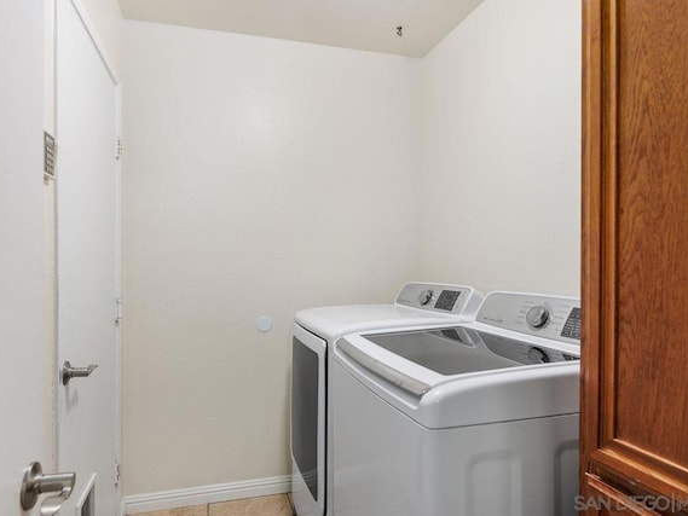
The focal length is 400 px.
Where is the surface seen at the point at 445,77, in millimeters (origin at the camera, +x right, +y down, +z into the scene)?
(546, -974, 2203)

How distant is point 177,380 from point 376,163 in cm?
161

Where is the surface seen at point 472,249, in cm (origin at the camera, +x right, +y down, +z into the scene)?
(62, -4, 197)

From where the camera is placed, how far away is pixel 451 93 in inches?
84.6

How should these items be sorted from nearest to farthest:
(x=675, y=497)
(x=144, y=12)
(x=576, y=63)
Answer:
(x=675, y=497)
(x=576, y=63)
(x=144, y=12)

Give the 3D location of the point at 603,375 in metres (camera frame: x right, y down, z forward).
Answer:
(0.46, 0.21, 0.73)

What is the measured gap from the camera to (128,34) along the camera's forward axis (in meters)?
1.98

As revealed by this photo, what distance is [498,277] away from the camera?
179 centimetres

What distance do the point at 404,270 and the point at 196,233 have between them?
3.91 feet

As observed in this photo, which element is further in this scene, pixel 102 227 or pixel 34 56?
pixel 102 227

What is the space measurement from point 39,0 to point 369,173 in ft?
5.84

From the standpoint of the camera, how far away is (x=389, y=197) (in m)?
2.40

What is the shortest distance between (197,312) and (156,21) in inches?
58.3

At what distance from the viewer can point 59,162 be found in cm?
109

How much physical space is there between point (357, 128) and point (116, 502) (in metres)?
2.23

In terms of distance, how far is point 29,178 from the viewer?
67 centimetres

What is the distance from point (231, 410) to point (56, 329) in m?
1.27

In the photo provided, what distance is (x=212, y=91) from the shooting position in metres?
2.10

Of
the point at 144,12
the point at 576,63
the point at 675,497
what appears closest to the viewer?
the point at 675,497

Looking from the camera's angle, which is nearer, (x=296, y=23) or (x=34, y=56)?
(x=34, y=56)

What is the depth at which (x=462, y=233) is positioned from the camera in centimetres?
205

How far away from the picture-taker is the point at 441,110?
2232mm
